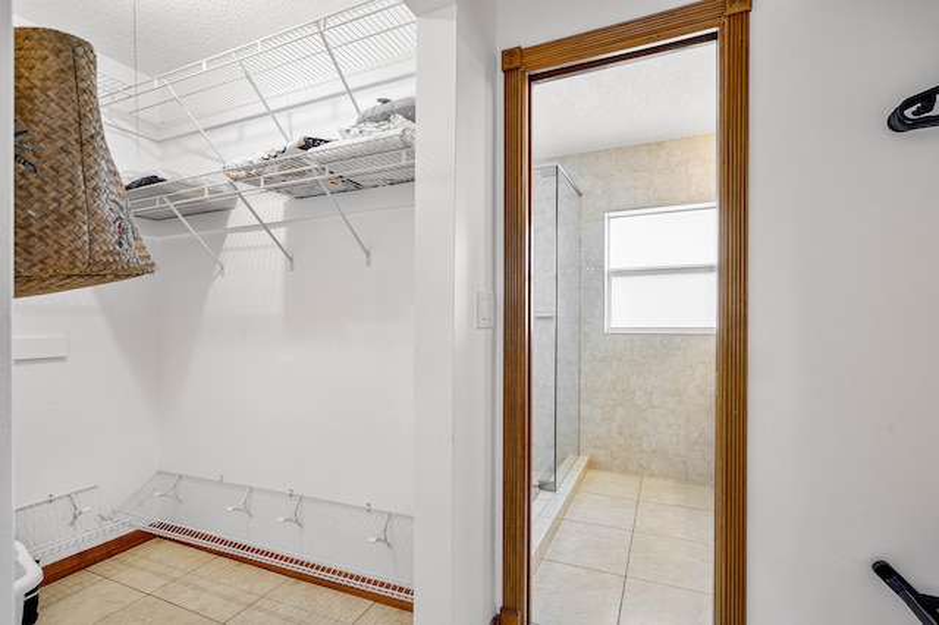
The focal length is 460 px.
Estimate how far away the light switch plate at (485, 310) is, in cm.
148.6
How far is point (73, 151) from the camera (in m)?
0.481
